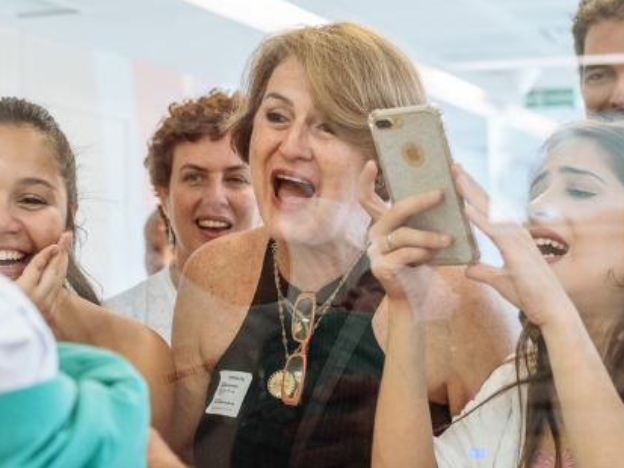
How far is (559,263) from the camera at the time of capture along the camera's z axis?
3.97ft

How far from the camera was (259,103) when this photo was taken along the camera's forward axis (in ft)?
3.96

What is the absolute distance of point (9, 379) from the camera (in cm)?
85

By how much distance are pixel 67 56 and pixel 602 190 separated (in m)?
0.65

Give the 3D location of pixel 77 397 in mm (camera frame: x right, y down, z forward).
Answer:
(-208, 146, 903)

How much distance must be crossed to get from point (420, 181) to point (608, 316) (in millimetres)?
276

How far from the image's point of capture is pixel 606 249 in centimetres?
121

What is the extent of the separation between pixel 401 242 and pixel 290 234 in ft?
0.43

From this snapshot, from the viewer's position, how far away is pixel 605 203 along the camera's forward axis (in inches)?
47.8

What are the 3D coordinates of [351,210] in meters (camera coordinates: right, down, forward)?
(0.04, -0.03, 1.18)

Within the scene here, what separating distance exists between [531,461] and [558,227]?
282 millimetres

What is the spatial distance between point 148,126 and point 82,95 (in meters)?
0.08

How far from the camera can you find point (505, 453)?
1.24 meters

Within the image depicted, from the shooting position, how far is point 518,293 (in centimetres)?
120

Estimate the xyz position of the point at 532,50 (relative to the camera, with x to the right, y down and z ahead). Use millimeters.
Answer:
(264, -219, 1249)

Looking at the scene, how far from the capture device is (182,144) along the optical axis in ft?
4.01

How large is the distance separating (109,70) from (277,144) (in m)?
0.22

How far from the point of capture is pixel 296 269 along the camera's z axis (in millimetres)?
1212
